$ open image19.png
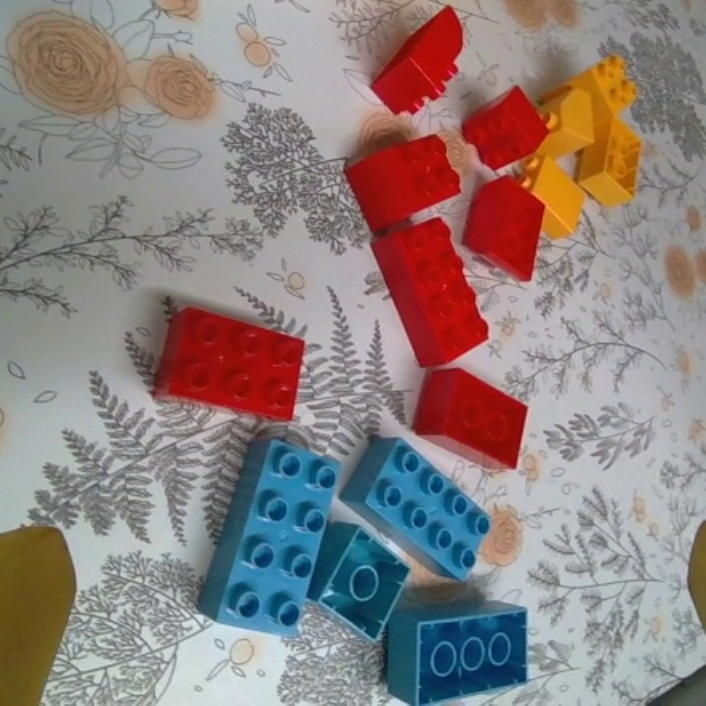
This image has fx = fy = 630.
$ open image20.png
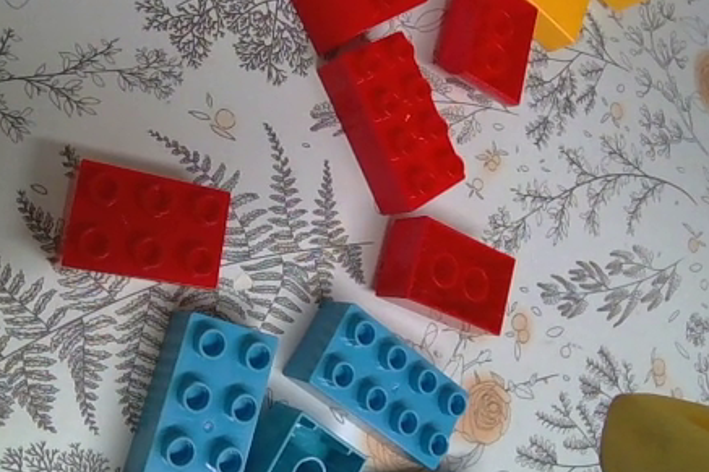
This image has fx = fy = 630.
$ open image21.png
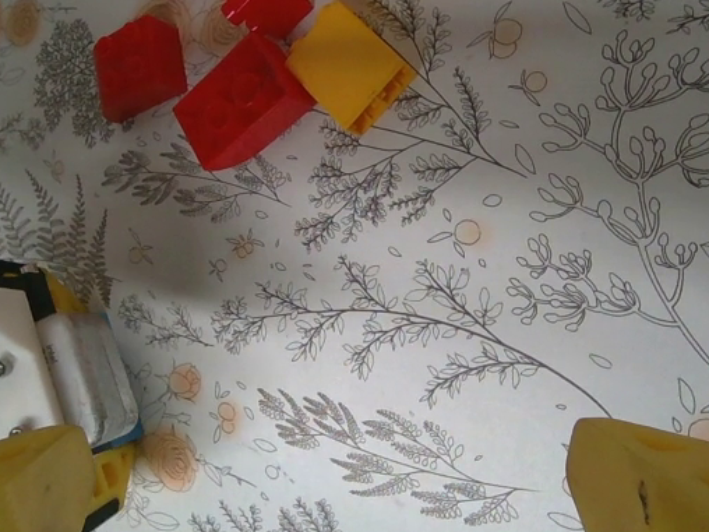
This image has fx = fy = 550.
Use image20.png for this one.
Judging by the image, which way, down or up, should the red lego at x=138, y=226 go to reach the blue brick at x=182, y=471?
down
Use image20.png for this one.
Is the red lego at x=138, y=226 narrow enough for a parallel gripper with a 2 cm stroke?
no
